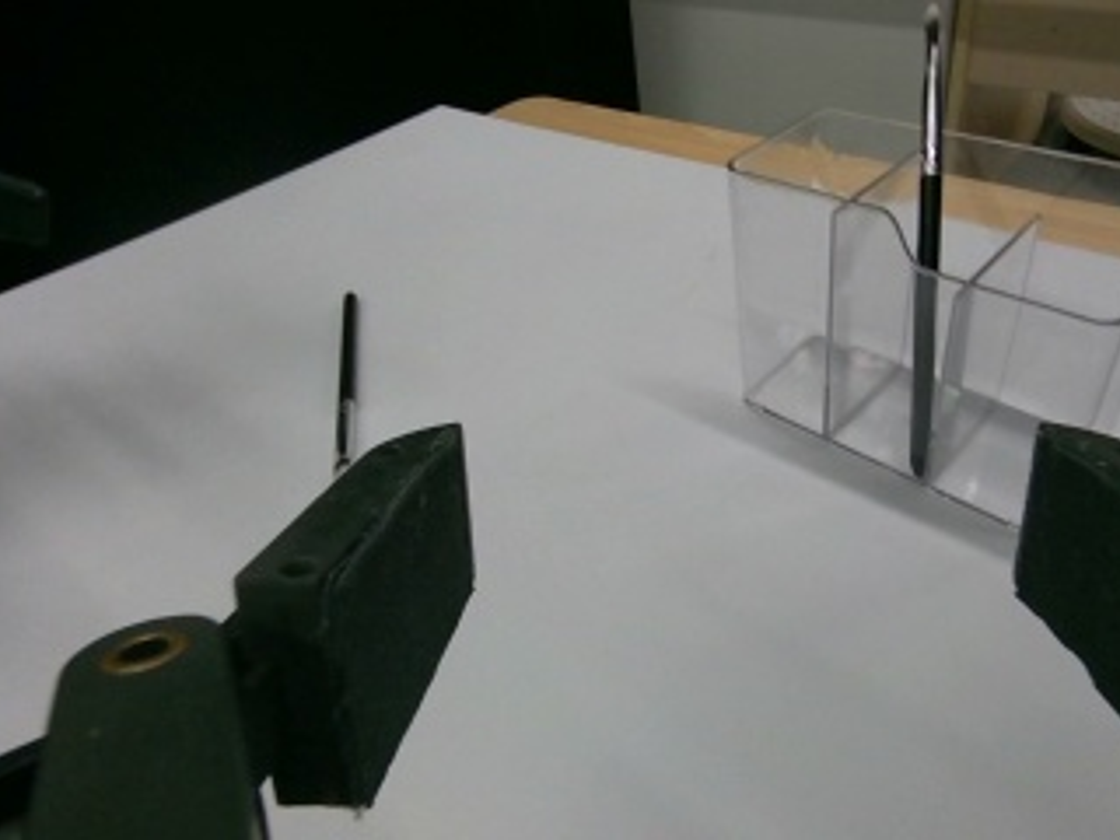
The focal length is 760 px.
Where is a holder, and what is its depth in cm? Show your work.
Pixel: (1062, 225)
Opposite edges: (907, 478), (973, 137)
Size in the image = √((973 - 907)² + (478 - 137)²) = 347 px
Physical size ≈ 11.6 cm
Distance = focal length × physical size / size in the image = 760 × 11.6 / 347 = 25.4 cm
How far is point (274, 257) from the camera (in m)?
0.455
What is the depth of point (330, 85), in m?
1.210
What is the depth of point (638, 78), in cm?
177.3
